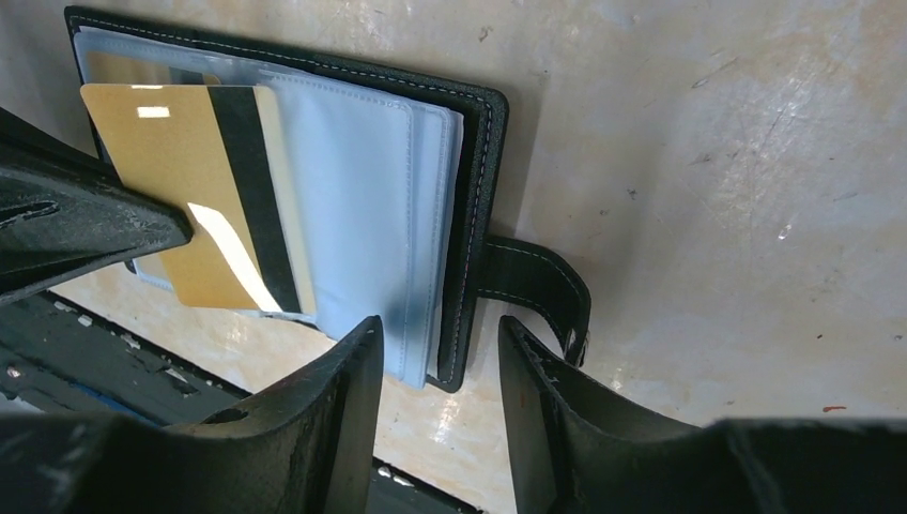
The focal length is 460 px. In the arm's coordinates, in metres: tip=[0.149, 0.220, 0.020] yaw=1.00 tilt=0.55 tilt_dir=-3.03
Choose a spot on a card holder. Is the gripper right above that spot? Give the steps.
Card holder: at (539, 284)
Spot straight below the gripper: (442, 322)
Gap right in the image ≈ 0.029 m
Gap up in the image ≈ 0.016 m
Image right, in the arm's axes = (cos(yaw), sin(yaw)) = (cos(1.00), sin(1.00)) = (0.540, 0.841)
Image up, in the arm's axes = (-sin(yaw), cos(yaw)) = (-0.841, 0.540)
Move = gap right · image right + gap up · image up = 0.029 · (0.540, 0.841) + 0.016 · (-0.841, 0.540) = (0.002, 0.033) m
Goal = tip + move = (0.149, 0.220) + (0.002, 0.033) = (0.151, 0.253) m
Length of the move = √(0.002² + 0.033²) = 0.033 m
Lined up (within 0.02 m)? 0.033 ≥ 0.02, so no
